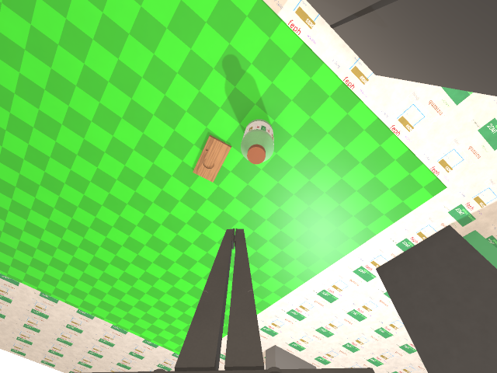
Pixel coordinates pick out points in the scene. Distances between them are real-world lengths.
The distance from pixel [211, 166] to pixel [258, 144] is 18cm.
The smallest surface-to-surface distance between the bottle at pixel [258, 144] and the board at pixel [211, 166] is 4cm.
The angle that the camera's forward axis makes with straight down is 30°.
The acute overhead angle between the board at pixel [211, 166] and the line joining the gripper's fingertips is 61°.
